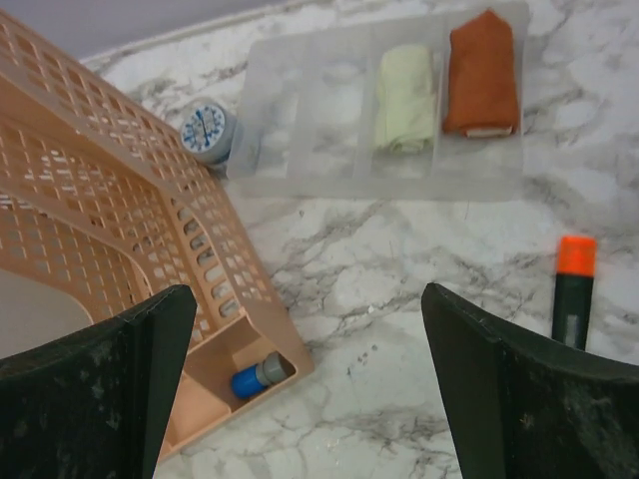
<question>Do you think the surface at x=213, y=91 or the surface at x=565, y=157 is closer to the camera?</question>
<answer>surface at x=565, y=157</answer>
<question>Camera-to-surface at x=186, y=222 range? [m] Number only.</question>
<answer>0.500</answer>
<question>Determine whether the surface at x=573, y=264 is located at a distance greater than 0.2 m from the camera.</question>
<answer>yes</answer>
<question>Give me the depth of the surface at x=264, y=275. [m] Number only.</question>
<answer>0.432</answer>
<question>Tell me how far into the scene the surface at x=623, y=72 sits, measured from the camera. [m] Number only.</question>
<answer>0.358</answer>
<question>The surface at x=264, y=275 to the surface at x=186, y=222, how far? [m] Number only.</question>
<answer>0.144</answer>
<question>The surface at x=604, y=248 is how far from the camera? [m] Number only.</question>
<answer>0.334</answer>
